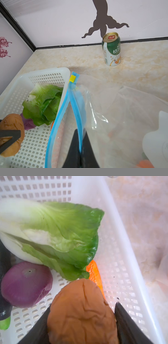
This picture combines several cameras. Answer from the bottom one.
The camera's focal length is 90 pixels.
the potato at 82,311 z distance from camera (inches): 2.7
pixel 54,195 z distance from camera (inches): 7.2
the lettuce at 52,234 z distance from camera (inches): 5.0
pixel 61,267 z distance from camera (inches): 5.4
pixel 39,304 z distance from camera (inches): 7.8
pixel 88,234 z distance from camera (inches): 5.2
